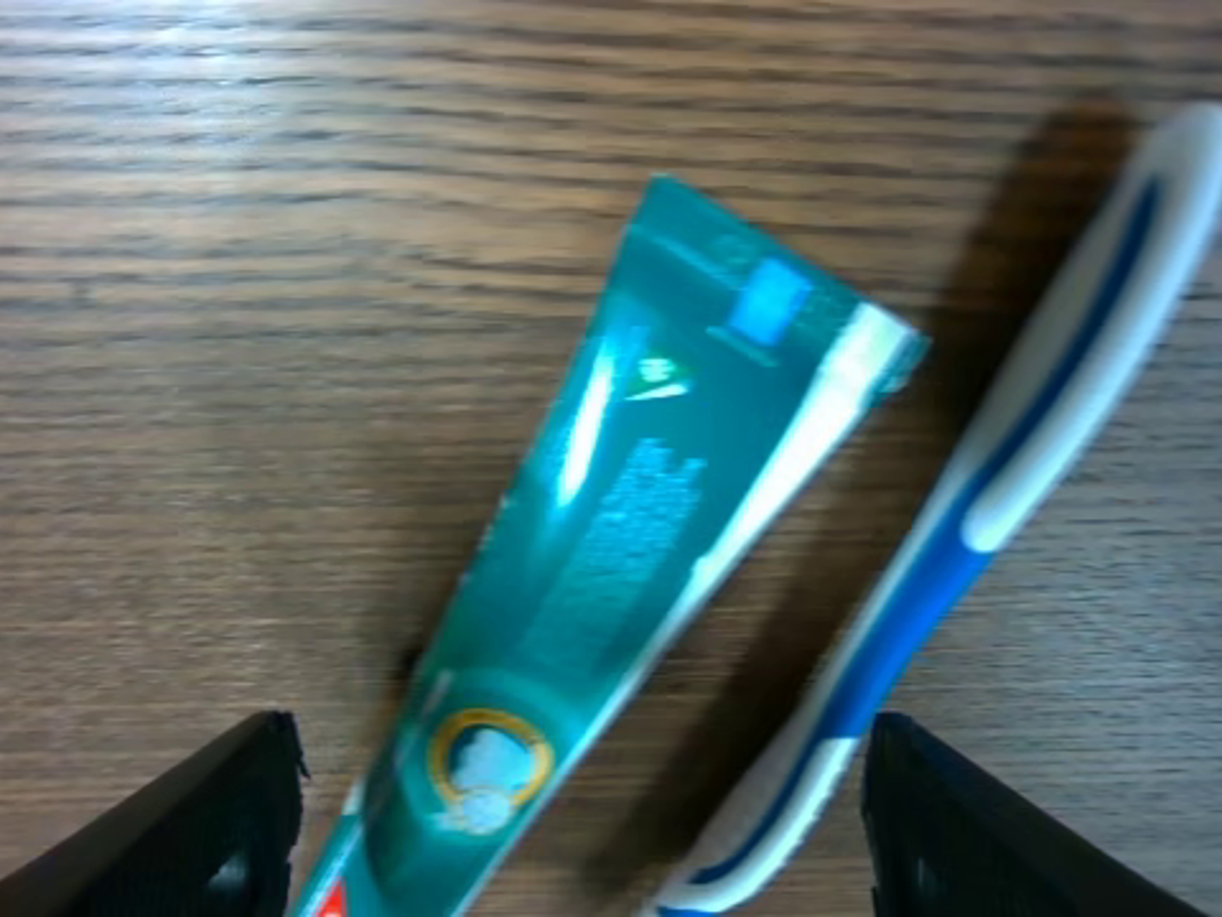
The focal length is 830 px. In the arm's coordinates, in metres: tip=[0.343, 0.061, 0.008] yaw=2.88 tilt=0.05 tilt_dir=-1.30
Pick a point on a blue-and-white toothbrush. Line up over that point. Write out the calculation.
Blue-and-white toothbrush: at (1108, 304)
Going straight down, the gripper lands at: (580, 732)
Gap right in the image: about 0.052 m
Gap up in the image: about 0.051 m
Image right, in the arm's axes = (cos(yaw), sin(yaw)) = (cos(2.88), sin(2.88)) = (-0.966, 0.259)
Image up, in the arm's axes = (-sin(yaw), cos(yaw)) = (-0.259, -0.966)
Move = gap right * image right + gap up * image up = 0.052 * (-0.966, 0.259) + 0.051 * (-0.259, -0.966) = (-0.063, -0.036) m
Target = tip + move = (0.343, 0.061) + (-0.063, -0.036) = (0.280, 0.025) m
Distance to move = sqrt((-0.063)^2 + (-0.036)^2) = 0.073 m
Already lined up (within 0.02 m)? 0.073 >= 0.02, so no
